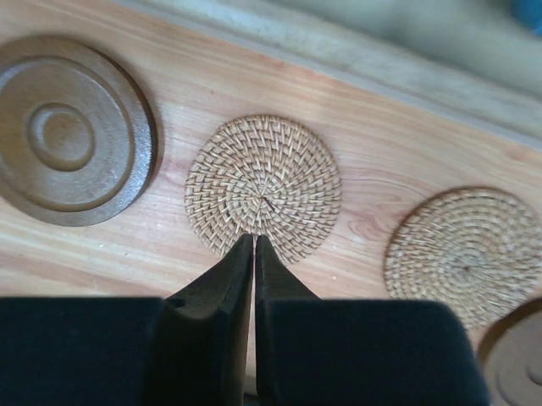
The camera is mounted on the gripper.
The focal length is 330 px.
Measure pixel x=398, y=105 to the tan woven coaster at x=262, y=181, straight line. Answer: about 0.092 m
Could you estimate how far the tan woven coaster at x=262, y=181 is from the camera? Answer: about 0.203 m
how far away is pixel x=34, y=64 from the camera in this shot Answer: about 0.178 m
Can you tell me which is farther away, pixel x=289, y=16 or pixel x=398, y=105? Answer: pixel x=398, y=105
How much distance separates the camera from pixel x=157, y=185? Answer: about 0.209 m
